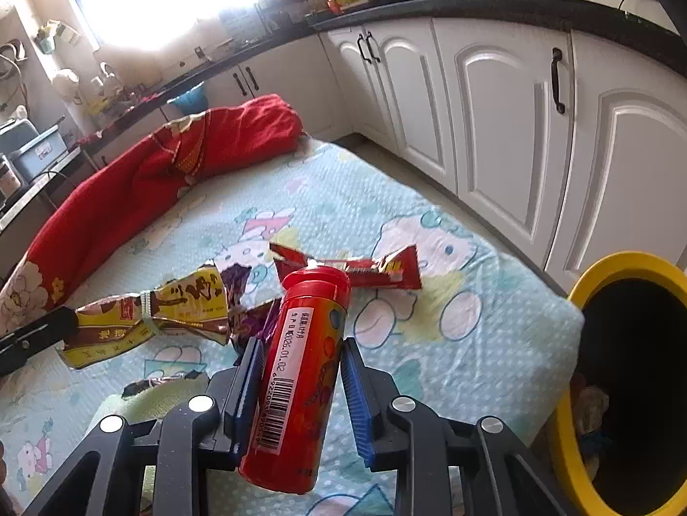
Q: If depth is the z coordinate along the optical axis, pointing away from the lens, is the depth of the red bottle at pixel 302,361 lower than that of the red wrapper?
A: yes
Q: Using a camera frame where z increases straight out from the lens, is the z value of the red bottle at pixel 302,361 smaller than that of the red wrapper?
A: yes
